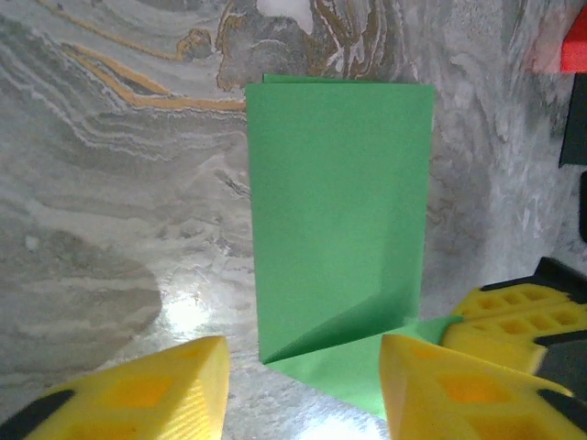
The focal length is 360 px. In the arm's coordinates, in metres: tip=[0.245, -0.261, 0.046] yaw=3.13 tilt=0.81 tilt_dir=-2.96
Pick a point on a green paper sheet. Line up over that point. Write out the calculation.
Green paper sheet: at (339, 148)
Going straight down, the gripper lands at: (229, 309)
Error right in the picture ≈ 0.048 m
Error up in the picture ≈ 0.047 m
Picture right, in the arm's axes = (cos(yaw), sin(yaw)) = (cos(3.13), sin(3.13)) = (-1.000, 0.012)
Picture up, in the arm's axes = (-sin(yaw), cos(yaw)) = (-0.012, -1.000)
Move = error right × picture right + error up × picture up = 0.048 × (-1.000, 0.012) + 0.047 × (-0.012, -1.000) = (-0.049, -0.046) m
Goal = tip + move = (0.245, -0.261) + (-0.049, -0.046) = (0.196, -0.307) m
Length of the move = √((-0.049)² + (-0.046)²) = 0.067 m
Lined up before moving (within 0.02 m)? 0.067 ≥ 0.02, so no
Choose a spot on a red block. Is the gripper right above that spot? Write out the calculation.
Red block: at (570, 66)
Going straight down, the gripper lands at: (229, 309)
Error right in the picture ≈ 0.354 m
Error up in the picture ≈ 0.094 m
Picture right, in the arm's axes = (cos(yaw), sin(yaw)) = (cos(3.13), sin(3.13)) = (-1.000, 0.012)
Picture up, in the arm's axes = (-sin(yaw), cos(yaw)) = (-0.012, -1.000)
Move = error right × picture right + error up × picture up = 0.354 × (-1.000, 0.012) + 0.094 × (-0.012, -1.000) = (-0.355, -0.090) m
Goal = tip + move = (0.245, -0.261) + (-0.355, -0.090) = (-0.110, -0.351) m
Length of the move = √((-0.355)² + (-0.090)²) = 0.366 m
Lined up (within 0.02 m)? 0.366 ≥ 0.02, so no
